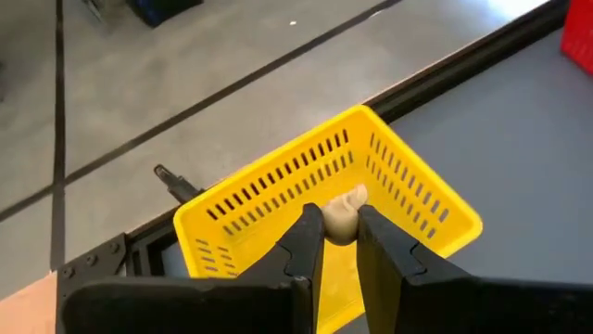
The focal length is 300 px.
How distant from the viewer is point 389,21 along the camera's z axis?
1.624 m

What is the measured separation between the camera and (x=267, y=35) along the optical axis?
5.916ft

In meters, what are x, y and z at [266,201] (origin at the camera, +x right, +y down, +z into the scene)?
(-0.025, 0.025, 0.233)

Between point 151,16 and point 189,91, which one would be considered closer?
point 189,91

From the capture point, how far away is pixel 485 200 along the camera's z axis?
0.713ft

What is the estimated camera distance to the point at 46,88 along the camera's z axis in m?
2.105

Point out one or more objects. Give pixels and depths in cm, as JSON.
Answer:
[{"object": "yellow bin", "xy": [408, 199], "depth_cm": 20.4}, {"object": "pale tan skull trinket", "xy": [342, 221], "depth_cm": 10.2}]

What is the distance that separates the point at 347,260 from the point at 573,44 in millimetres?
258

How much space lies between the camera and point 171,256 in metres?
0.254

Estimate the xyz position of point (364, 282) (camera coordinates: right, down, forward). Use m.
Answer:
(0.019, 0.032, 0.085)

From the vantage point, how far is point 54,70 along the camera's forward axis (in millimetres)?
2218

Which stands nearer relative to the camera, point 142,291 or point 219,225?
point 142,291

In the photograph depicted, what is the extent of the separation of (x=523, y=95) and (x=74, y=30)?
3.263 m

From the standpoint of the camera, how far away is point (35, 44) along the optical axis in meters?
2.538

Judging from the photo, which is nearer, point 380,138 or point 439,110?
point 380,138

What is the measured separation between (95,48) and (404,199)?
274.5cm

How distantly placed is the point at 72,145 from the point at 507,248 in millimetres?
2075

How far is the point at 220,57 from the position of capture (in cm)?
179.4
